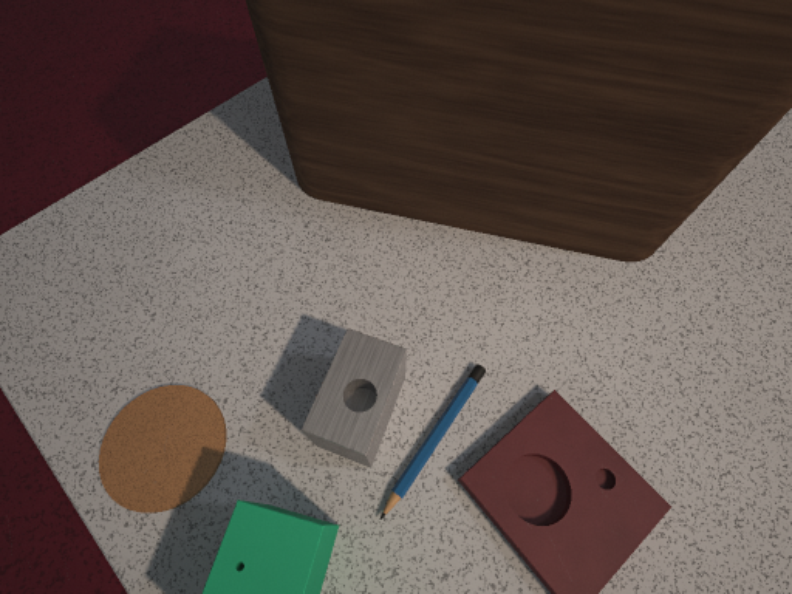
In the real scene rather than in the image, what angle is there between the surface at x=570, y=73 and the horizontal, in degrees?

90°

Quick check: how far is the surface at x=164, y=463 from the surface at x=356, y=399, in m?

0.14 m

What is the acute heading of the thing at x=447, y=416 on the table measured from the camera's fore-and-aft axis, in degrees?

36°

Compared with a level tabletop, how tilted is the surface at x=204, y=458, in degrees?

0°

